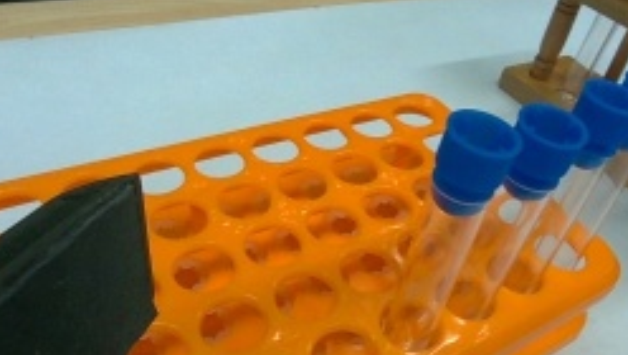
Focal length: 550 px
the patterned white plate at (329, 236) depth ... No patterned white plate in this image
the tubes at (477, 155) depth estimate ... 0.107 metres
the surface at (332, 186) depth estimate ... 0.201 metres
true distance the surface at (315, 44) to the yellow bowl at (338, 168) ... Yellow bowl not found
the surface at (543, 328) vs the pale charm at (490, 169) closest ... Can't see any pale charm
